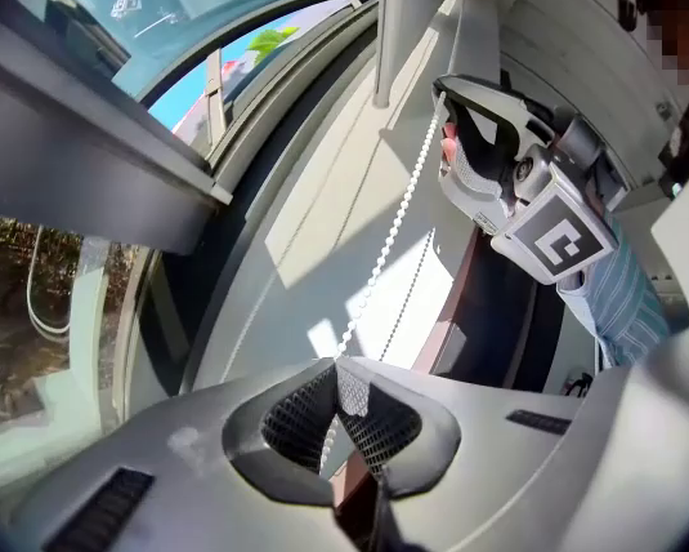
Find the depth of point x=183, y=350. Measure in meters. Answer: I'd estimate 0.195 m.
Does point x=218, y=332 appear closer to the camera than point x=173, y=235 in this picture? Answer: nope
Which is nearer to the camera, would you say: point x=179, y=186 or point x=183, y=337? Answer: Point x=179, y=186 is nearer the lens.
what is distance of point x=434, y=280 to the camera
Measure in meters. Answer: About 0.223 m from the camera.
Distance, point x=183, y=350 to point x=218, y=332, in meters? Answer: My estimate is 0.052 m.
Tell me the distance from the viewpoint to point x=332, y=157. Measure in meters. Answer: It's roughly 0.230 m from the lens.
